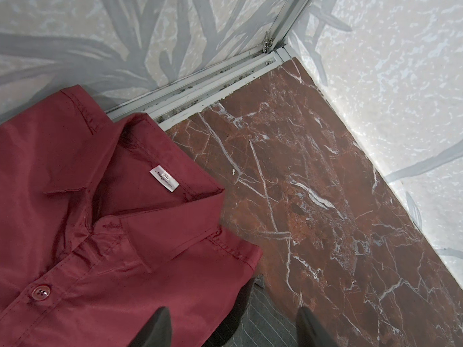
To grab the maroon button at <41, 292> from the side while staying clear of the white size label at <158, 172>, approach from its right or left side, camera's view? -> left
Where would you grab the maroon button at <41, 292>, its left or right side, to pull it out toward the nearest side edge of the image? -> left
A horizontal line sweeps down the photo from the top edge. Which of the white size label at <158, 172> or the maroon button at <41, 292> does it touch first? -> the white size label
